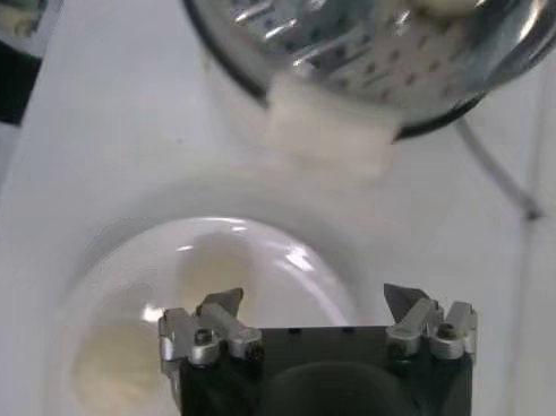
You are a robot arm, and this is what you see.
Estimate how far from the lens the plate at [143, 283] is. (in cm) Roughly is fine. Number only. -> 38
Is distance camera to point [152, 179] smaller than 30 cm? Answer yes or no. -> No.
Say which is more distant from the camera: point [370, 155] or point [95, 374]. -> point [95, 374]
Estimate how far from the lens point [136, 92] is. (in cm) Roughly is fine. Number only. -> 42
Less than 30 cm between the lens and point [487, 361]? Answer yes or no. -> No.
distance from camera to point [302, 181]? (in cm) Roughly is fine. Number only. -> 43
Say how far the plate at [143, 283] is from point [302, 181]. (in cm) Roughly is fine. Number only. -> 20
